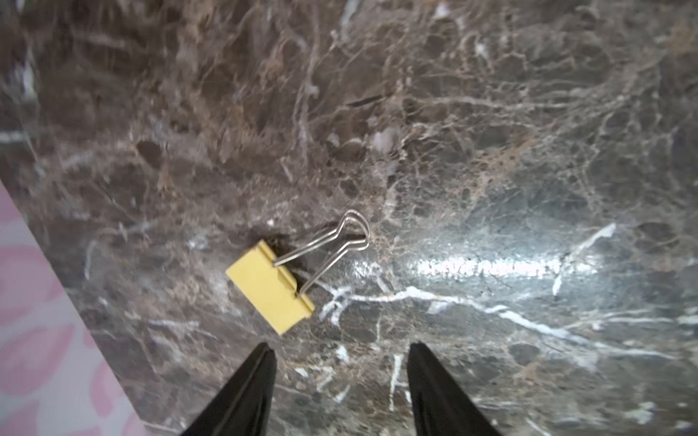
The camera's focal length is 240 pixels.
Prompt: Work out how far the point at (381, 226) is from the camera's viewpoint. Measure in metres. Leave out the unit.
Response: 0.133

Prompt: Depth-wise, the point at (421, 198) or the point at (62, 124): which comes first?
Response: point at (421, 198)

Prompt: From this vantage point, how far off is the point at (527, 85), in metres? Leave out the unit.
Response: 0.101

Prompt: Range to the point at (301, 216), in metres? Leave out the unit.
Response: 0.139

